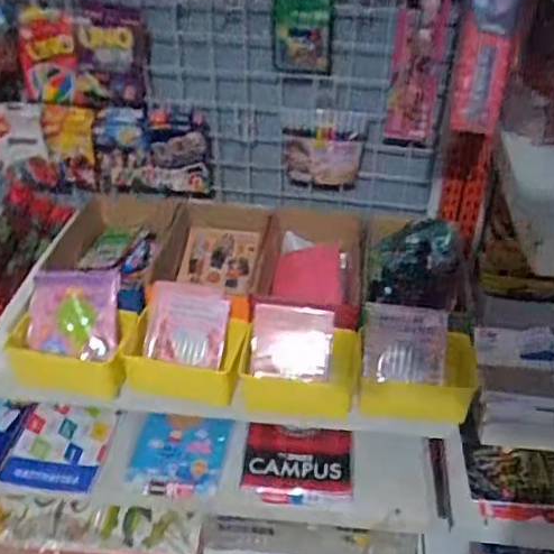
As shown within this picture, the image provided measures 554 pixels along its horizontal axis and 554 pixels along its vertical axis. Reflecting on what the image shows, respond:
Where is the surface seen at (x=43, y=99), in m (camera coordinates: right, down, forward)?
(-0.361, -0.275, 1.004)

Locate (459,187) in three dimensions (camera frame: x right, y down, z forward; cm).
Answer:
(31.3, -15.3, 109.9)

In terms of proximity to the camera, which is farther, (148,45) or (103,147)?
(103,147)

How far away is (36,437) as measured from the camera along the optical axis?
1.106 m

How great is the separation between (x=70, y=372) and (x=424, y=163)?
0.647 meters

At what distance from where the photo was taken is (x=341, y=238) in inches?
44.18

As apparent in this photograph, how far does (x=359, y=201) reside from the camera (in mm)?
1111

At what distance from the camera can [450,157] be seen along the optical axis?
3.502ft

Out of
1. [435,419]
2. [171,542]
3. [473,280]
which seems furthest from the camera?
[171,542]

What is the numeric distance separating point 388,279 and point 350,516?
397 millimetres

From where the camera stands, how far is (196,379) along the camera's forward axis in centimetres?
86.2

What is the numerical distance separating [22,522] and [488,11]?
1148 mm

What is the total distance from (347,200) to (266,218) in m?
0.147

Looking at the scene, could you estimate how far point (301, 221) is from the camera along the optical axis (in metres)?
1.112

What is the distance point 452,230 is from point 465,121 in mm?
343

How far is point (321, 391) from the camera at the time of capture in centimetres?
87.2

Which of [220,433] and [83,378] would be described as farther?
[220,433]

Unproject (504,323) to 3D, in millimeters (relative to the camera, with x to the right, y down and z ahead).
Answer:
(328, 67, 922)

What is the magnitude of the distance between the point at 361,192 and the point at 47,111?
523 millimetres

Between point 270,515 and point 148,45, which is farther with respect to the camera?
point 270,515

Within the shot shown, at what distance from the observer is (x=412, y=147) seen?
105.6cm

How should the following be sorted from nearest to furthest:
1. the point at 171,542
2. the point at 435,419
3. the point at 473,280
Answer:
the point at 435,419, the point at 473,280, the point at 171,542

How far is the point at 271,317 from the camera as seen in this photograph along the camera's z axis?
35.23 inches
